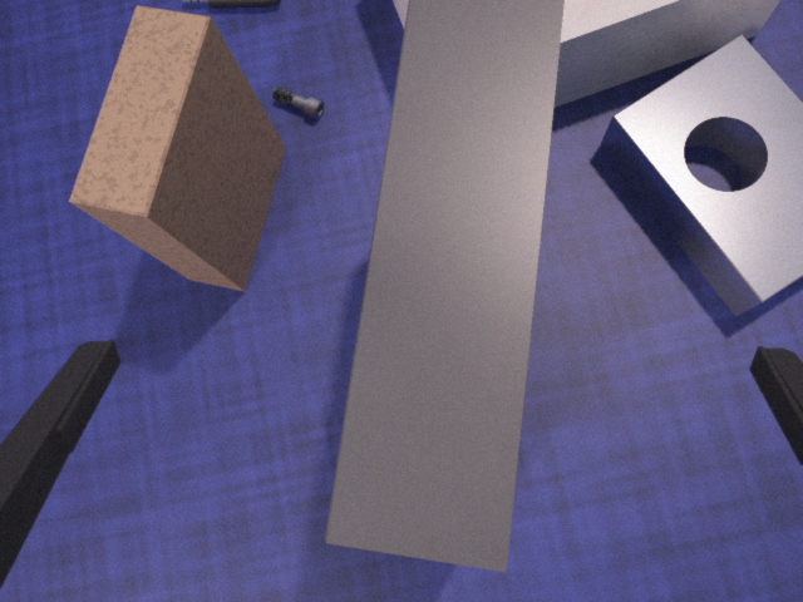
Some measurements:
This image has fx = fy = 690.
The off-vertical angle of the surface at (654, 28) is 0°.
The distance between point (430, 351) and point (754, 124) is 0.199 m.
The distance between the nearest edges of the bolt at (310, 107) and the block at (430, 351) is 0.061 m.
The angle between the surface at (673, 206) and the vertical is 0°.
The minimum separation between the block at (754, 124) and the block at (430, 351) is 0.038 m.
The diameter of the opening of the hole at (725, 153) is 0.032 m.
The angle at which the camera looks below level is 76°.
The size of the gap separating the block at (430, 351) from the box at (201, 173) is 0.071 m.
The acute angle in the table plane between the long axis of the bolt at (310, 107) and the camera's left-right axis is 25°.
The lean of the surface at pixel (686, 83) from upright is 90°.
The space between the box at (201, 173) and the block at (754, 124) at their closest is 0.141 m.
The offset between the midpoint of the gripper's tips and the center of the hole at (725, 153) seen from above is 0.148 m.
